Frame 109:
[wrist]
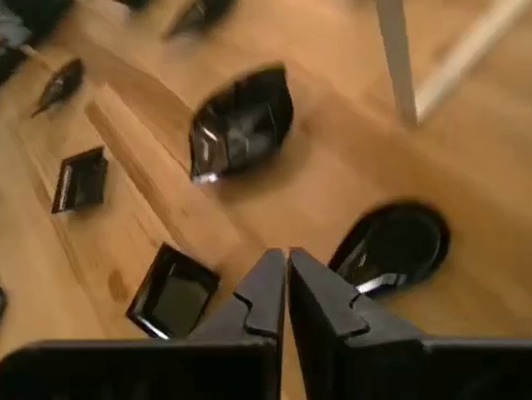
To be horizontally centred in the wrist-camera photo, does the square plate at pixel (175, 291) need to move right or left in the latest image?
right
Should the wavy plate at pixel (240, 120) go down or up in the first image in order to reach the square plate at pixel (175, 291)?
down
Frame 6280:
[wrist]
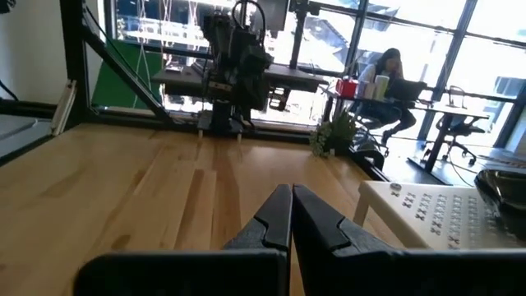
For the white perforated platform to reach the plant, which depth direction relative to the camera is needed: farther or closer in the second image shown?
farther
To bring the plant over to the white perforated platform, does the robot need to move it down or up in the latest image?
down
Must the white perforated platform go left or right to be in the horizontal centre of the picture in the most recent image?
left
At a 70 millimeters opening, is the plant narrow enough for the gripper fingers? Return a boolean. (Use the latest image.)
False
